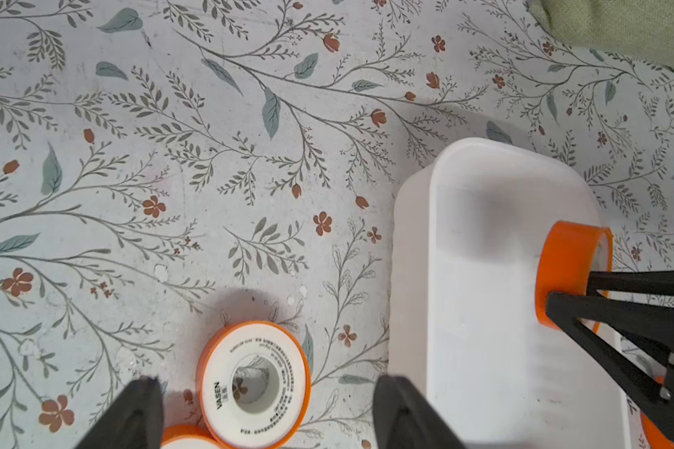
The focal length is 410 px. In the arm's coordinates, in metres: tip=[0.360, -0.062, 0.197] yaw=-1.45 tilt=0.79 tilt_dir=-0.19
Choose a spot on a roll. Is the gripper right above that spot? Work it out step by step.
Roll: at (252, 367)
Spot straight below the gripper: (192, 328)
Gap right in the image ~ 0.039 m
Gap up in the image ~ -0.023 m
Image right, in the arm's axes = (cos(yaw), sin(yaw)) = (cos(-1.45), sin(-1.45)) = (0.121, -0.993)
Image up, in the arm's axes = (-sin(yaw), cos(yaw)) = (0.993, 0.121)
Move = gap right * image right + gap up * image up = 0.039 * (0.121, -0.993) + (-0.023) * (0.993, 0.121) = (-0.018, -0.042) m
Target = tip + move = (0.360, -0.062) + (-0.018, -0.042) = (0.342, -0.104) m
Length of the move = sqrt((-0.018)**2 + (-0.042)**2) = 0.046 m
Lined up (within 0.02 m)? 0.046 >= 0.02, so no
